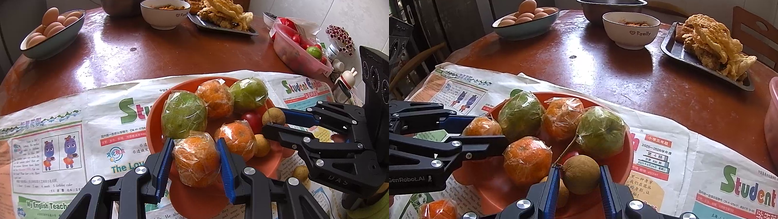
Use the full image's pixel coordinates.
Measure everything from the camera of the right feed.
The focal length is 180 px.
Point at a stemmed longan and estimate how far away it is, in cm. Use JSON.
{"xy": [581, 175], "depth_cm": 10.7}
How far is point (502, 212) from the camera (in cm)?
7.0
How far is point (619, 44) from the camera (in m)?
0.320
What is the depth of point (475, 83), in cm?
26.9
